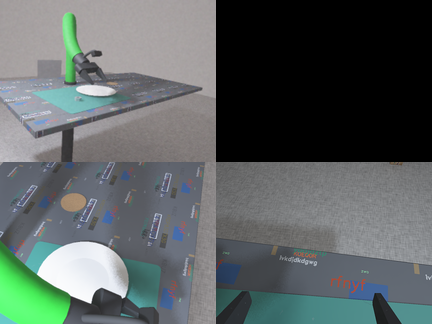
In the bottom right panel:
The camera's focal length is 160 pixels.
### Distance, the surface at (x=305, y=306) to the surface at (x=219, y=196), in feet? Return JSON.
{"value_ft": 5.3}

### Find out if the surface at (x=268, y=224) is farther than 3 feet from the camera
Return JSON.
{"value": true}

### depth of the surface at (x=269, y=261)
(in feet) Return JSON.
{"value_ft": 0.9}

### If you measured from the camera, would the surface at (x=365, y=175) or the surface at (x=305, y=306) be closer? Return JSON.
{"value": "surface at (x=305, y=306)"}

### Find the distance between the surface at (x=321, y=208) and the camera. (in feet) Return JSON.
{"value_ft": 4.5}

